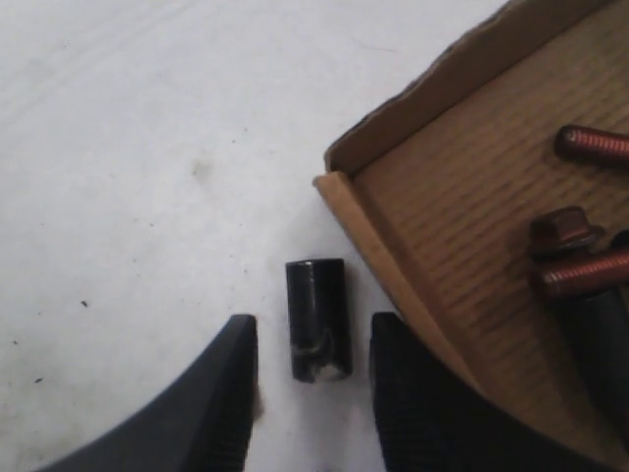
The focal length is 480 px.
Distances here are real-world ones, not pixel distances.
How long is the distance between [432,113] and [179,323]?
101 millimetres

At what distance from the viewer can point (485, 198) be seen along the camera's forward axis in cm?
15.0

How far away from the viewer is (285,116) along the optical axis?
154 millimetres

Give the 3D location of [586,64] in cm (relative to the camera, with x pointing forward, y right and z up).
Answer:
(15.2, 8.5, 4.7)

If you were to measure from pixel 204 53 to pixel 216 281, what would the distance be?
73mm

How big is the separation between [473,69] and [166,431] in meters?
0.117

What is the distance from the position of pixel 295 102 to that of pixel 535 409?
0.392 feet

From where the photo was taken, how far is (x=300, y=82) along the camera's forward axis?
0.508ft

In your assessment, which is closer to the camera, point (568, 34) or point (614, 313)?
point (614, 313)

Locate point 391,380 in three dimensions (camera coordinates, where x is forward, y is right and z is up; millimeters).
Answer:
(96, 15, -33)

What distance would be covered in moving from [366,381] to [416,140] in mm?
76

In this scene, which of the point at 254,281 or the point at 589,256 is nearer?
the point at 589,256

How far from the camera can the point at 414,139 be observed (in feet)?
0.498

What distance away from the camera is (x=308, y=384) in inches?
5.84

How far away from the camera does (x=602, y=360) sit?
13.3cm

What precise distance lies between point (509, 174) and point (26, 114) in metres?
0.155

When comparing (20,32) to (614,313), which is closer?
(614,313)

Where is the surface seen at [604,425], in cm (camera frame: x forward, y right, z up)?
(14.5, 8.7, -6.3)

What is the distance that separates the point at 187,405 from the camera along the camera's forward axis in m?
0.076

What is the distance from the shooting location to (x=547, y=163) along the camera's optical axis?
5.92 inches

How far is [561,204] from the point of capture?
0.490ft
